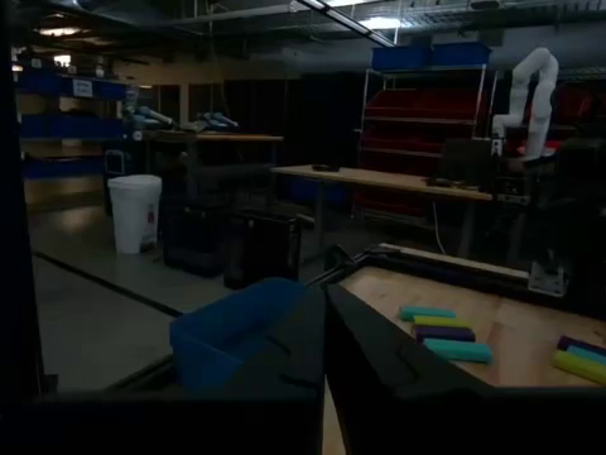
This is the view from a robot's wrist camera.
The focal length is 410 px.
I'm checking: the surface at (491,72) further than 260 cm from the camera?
yes
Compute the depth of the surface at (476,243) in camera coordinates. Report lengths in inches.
about 122.1 in
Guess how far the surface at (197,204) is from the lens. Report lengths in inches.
about 121.9 in
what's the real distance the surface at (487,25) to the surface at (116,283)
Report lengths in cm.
about 421.5 cm
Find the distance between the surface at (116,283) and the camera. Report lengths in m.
about 2.821 m
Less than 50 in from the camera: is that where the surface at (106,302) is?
no
